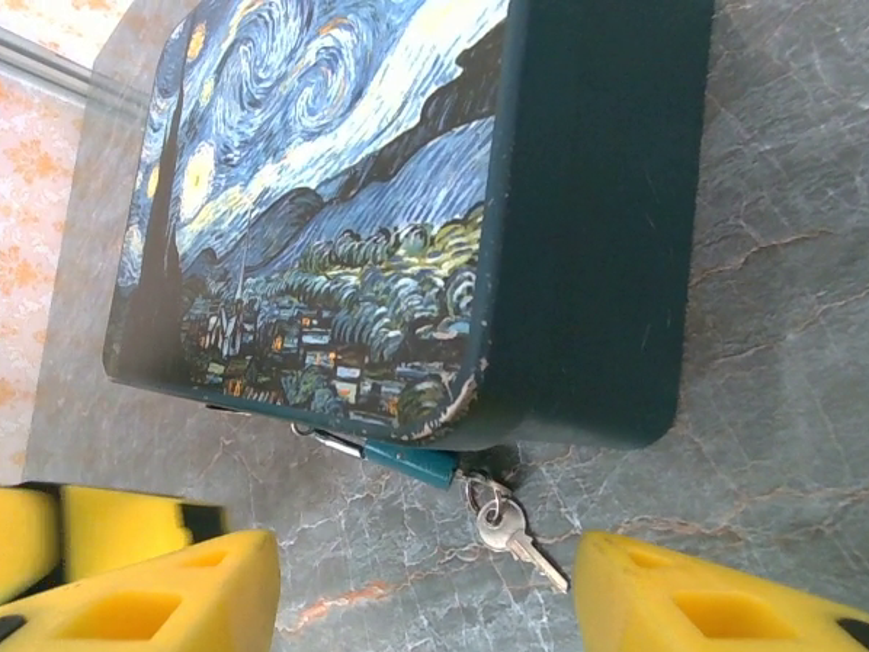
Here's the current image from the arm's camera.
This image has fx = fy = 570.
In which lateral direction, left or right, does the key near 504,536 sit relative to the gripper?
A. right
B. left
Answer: A
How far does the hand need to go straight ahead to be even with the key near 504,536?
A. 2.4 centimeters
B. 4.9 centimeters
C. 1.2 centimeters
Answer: B
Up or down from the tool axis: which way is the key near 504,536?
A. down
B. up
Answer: A
